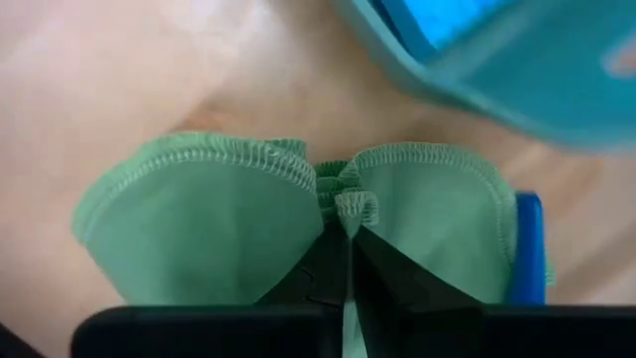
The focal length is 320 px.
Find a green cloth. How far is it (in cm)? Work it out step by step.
Location: (202, 218)
Edges: (75, 218), (515, 218)
Apparent span = 515 - 75 = 440 px
Actual span ≈ 14.5 cm
Distance from the camera = focal length * actual span / apparent span = 320 * 14.5 / 440 = 10.5 cm
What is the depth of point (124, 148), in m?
0.10
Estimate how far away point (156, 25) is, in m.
0.09
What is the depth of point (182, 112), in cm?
9.5
